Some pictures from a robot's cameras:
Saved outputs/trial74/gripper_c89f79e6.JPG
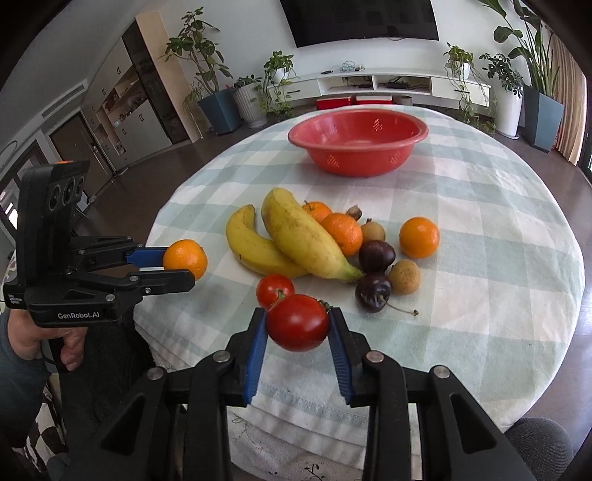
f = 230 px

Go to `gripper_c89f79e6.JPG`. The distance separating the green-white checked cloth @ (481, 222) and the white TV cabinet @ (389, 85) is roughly 80.5 inches.
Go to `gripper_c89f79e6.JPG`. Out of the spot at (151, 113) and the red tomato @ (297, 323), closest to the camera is the red tomato @ (297, 323).
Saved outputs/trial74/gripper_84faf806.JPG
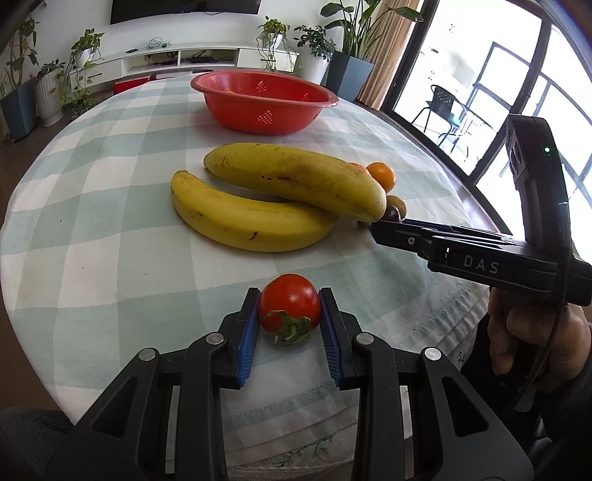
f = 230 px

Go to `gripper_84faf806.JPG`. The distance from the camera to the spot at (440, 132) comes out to 80.4 inches.
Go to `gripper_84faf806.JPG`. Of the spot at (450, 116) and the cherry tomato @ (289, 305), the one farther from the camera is the spot at (450, 116).
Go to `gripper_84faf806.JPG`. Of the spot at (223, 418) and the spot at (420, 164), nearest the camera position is the spot at (223, 418).
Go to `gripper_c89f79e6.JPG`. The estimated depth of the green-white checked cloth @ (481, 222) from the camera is 7.2 inches.
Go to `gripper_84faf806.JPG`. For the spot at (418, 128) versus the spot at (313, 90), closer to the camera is the spot at (313, 90).
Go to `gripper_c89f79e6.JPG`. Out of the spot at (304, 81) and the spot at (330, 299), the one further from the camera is the spot at (304, 81).
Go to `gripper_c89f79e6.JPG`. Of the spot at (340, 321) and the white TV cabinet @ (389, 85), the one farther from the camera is the white TV cabinet @ (389, 85).
